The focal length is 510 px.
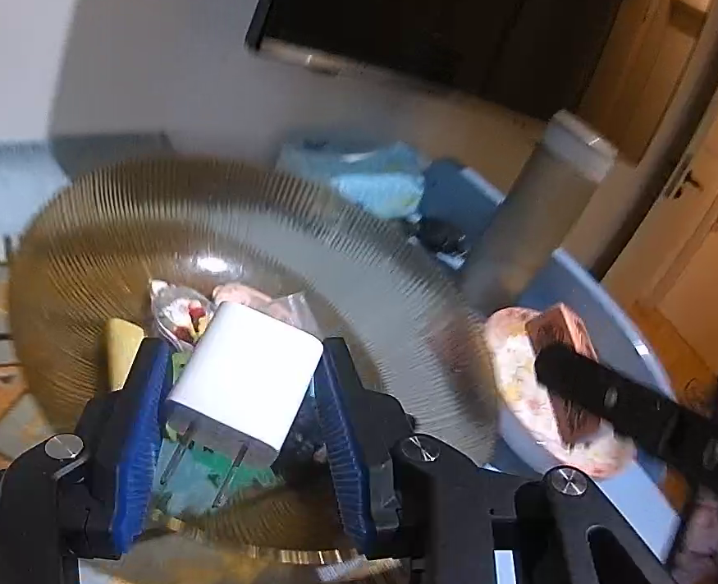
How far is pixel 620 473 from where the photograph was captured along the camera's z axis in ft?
1.337

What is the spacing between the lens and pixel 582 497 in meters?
0.075

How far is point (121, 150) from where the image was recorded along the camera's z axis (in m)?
0.363

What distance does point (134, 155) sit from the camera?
37.0 cm

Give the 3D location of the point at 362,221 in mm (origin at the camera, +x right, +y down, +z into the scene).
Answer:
(3, -51, 366)

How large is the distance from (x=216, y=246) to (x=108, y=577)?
234 millimetres

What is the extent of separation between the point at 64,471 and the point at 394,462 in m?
0.054

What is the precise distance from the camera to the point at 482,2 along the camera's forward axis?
0.356 metres

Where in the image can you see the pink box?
(561, 332)

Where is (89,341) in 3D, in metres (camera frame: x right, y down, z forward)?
(-0.143, 0.030, 0.244)

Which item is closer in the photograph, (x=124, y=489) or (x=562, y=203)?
(x=124, y=489)

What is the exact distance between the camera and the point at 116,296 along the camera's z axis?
0.902 ft

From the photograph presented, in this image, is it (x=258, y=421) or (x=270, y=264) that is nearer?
(x=258, y=421)

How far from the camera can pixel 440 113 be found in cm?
58.8

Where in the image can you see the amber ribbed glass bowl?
(163, 217)

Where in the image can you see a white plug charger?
(245,387)

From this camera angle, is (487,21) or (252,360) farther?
(487,21)

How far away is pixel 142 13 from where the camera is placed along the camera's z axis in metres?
0.298

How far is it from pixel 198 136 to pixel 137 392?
369mm

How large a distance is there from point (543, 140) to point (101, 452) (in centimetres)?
41.6
